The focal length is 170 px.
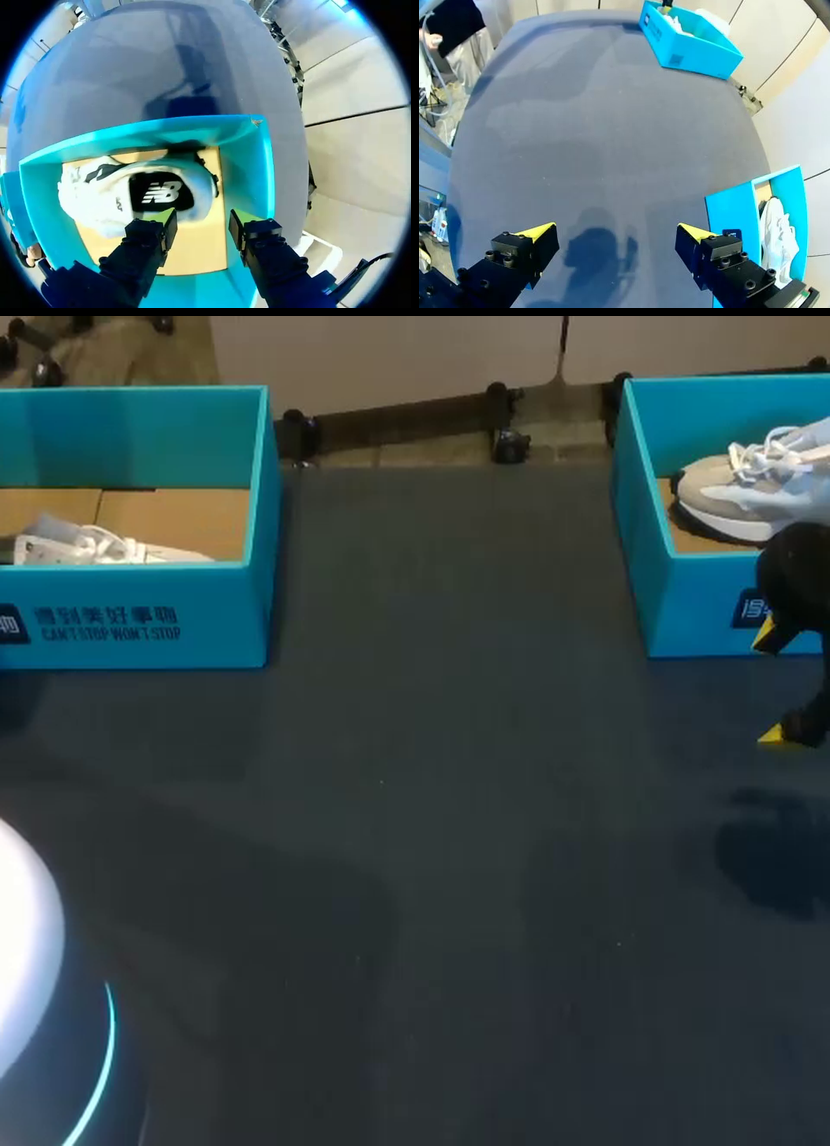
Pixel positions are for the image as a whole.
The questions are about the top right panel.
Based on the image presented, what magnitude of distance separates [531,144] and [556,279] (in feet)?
0.92

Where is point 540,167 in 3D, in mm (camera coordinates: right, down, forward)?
(-170, 24, 305)

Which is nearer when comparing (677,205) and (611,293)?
(611,293)

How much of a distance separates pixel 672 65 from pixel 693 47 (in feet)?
0.32

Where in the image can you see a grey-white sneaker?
[776,233]

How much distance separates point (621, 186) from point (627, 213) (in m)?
0.05

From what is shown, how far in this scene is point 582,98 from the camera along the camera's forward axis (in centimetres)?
38.2

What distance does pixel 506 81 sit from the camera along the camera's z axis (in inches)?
14.91

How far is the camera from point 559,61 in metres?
0.43

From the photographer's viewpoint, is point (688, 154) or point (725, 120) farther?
point (725, 120)

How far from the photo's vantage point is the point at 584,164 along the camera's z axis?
32.2 cm

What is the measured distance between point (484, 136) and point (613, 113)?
335 mm

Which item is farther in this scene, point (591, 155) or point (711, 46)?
point (711, 46)

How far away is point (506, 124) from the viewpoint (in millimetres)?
327

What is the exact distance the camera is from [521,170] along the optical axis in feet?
0.97

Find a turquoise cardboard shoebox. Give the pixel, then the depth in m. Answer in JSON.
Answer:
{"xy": [735, 217], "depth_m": 0.237}

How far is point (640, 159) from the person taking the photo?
0.34 m

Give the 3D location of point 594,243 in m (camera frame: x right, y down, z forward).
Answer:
(-0.054, 0.162, 0.267)

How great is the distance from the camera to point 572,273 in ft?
0.78
